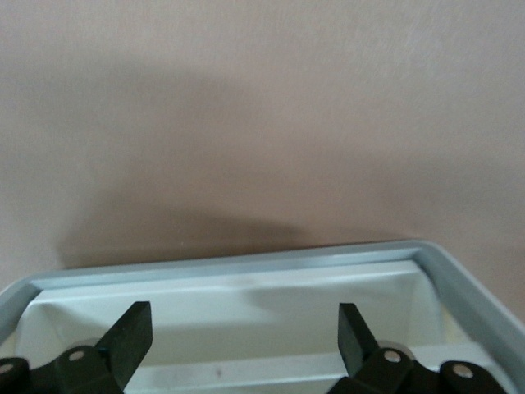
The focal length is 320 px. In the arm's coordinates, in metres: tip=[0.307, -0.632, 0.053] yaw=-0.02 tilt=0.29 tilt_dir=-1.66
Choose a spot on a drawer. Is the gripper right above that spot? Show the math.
Drawer: at (246, 312)
Going straight down, the gripper lands at: (245, 320)
Offset right in the image: about -0.003 m
Offset up in the image: about -0.023 m, ignoring height (the point only appears above the landing spot because of the viewpoint)
Image right, in the arm's axes = (cos(yaw), sin(yaw)) = (cos(-0.02), sin(-0.02)) = (1.000, -0.020)
Image up, in the arm's axes = (-sin(yaw), cos(yaw)) = (0.020, 1.000)
Move = offset right * image right + offset up * image up = -0.003 * (1.000, -0.020) + (-0.023) * (0.020, 1.000) = (-0.003, -0.023) m
Target = tip + move = (0.307, -0.632) + (-0.003, -0.023) = (0.304, -0.655) m
Length of the move = sqrt((-0.003)^2 + (-0.023)^2) = 0.023 m
Lined up (within 0.02 m)? 0.023 >= 0.02, so no
